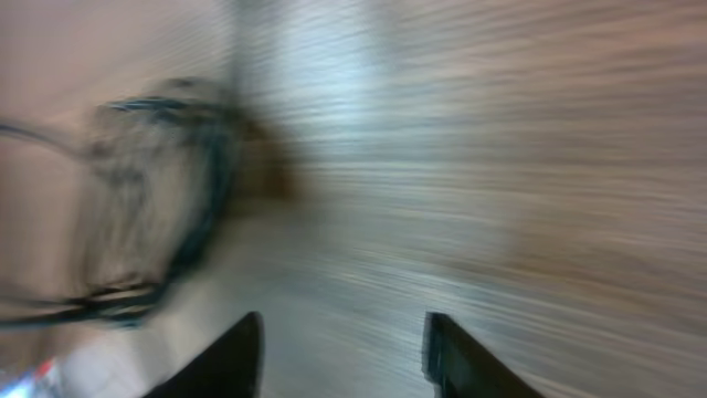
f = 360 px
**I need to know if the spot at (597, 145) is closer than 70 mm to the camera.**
No.

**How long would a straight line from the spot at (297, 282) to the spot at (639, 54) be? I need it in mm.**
146

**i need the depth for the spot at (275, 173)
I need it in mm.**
162

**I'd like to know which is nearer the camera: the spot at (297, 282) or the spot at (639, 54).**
spot at (639, 54)

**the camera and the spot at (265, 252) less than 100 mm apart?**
No.

